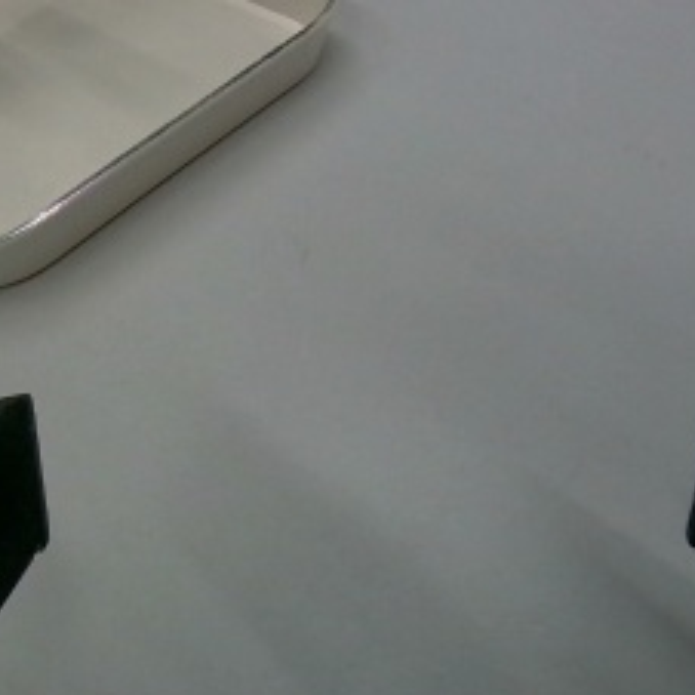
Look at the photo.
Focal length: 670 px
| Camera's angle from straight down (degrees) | 35 |
